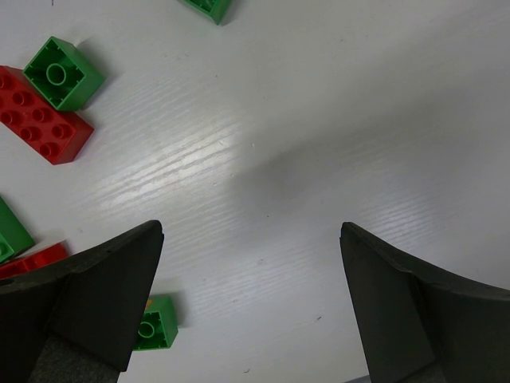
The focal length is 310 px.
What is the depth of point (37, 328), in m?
0.069
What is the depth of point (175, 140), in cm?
21.8
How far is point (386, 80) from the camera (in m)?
0.197
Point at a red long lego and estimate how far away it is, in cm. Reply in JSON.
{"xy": [57, 135], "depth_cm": 20.5}
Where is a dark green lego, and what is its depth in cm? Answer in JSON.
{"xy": [17, 239], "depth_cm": 23.3}
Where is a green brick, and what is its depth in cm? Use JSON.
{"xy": [62, 75], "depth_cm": 20.2}
